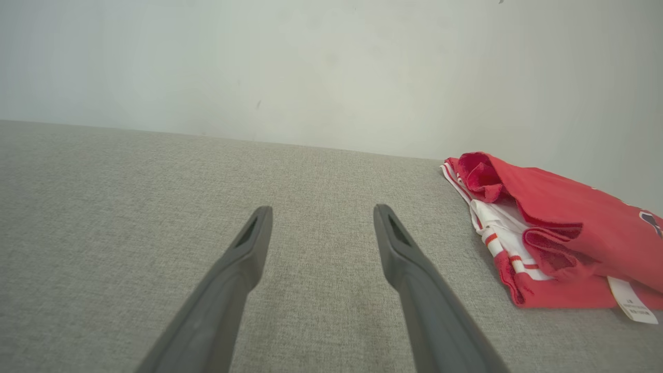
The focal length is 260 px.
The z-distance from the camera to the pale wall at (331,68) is 0.427 m.
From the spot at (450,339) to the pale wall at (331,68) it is 0.453 m.
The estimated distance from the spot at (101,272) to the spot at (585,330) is 0.298 m.
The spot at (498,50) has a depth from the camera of 0.399 m.
